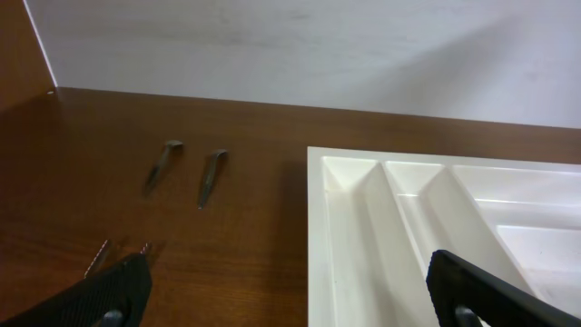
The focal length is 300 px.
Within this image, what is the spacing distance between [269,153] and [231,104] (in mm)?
202

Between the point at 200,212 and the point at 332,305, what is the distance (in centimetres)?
19.6

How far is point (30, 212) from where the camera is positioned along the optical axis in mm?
327

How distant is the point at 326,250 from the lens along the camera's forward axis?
243mm

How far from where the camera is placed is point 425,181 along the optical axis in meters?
0.366

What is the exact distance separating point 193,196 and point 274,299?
169 millimetres

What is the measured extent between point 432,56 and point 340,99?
0.185 m

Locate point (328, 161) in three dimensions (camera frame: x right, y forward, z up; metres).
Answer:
(0.043, 0.351, 0.004)

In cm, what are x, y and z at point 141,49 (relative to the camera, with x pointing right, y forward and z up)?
(-29.9, 58.1, 22.8)

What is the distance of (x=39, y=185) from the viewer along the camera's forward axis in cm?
36.4

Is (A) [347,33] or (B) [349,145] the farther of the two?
(A) [347,33]

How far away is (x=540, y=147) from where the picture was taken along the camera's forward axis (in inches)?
20.47

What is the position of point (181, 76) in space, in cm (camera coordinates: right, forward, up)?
(-22.7, 60.3, 18.0)

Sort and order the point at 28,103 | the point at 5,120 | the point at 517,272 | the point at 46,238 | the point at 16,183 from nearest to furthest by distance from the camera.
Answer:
the point at 517,272 < the point at 46,238 < the point at 16,183 < the point at 5,120 < the point at 28,103

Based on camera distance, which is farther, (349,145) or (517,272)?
(349,145)

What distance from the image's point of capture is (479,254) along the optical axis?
27.4 centimetres

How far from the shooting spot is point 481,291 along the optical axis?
7.0 centimetres

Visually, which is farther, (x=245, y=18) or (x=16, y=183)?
(x=245, y=18)

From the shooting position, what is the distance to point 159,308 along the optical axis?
0.801 feet

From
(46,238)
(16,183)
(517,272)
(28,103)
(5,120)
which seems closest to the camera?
(517,272)

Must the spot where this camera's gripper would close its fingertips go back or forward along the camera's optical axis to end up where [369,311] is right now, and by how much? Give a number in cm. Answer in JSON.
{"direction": "forward", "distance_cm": 15.5}

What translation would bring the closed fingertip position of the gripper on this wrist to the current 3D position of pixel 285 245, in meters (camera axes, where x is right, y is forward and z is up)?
(-0.006, 0.212, -0.051)

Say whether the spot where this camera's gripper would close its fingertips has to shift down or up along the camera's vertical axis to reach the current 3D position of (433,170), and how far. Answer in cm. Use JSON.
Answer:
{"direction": "up", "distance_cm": 2.6}

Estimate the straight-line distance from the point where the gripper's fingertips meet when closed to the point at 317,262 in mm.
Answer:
146

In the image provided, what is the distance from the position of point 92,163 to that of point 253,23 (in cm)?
35.8

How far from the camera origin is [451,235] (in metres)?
0.318

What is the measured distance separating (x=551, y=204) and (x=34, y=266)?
582 mm
